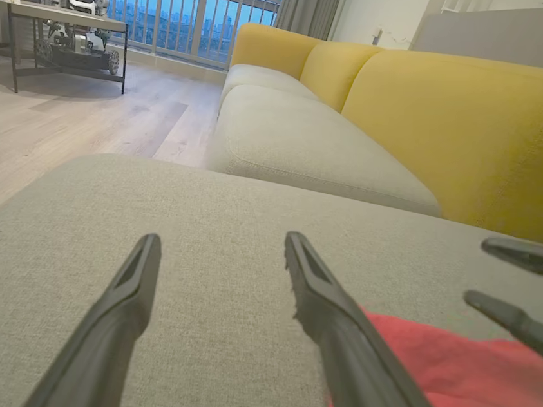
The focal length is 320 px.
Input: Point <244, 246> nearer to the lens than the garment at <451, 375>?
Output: no
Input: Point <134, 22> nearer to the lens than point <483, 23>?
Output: no
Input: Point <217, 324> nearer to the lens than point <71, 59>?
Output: yes
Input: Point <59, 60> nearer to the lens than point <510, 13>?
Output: no
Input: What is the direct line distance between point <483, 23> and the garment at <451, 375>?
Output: Looks like 5.4 ft.
